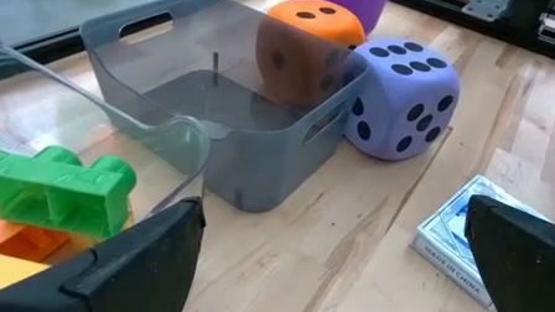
point (508,73) further from lens than point (378,81)
A) No
B) Yes
B)
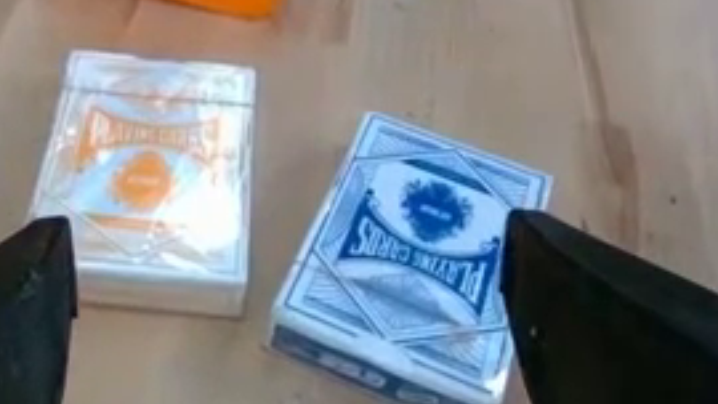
point (469,203) further from lens than point (519,155)
A) No
B) Yes
A)
